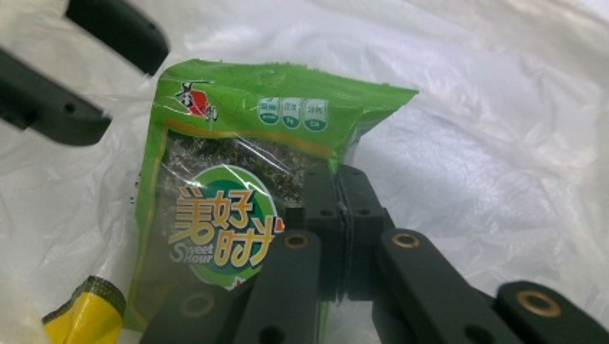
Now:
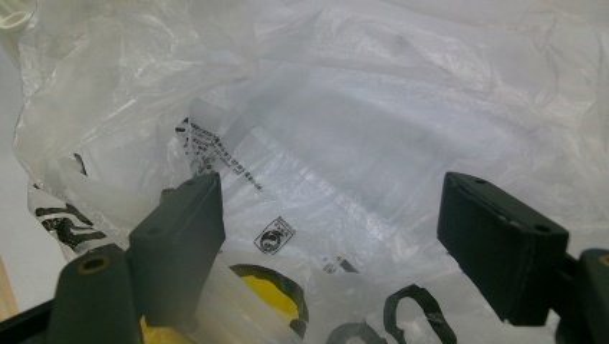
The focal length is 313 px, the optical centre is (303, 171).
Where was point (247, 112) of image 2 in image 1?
hidden
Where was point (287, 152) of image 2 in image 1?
hidden
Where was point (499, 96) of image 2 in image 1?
[481, 127]
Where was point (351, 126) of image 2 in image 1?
hidden
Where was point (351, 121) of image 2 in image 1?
hidden
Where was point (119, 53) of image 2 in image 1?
hidden
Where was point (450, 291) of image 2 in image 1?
out of view
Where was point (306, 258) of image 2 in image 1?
hidden
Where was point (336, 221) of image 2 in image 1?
hidden
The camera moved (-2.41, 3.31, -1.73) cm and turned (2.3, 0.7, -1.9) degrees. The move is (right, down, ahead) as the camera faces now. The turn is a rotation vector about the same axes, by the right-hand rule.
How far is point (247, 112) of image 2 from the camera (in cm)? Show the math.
Same point in image 1: hidden, so can't triangulate
Estimated depth ~ 22.6 cm
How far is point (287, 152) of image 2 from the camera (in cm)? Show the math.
Same point in image 1: hidden, so can't triangulate
Estimated depth ~ 20.3 cm
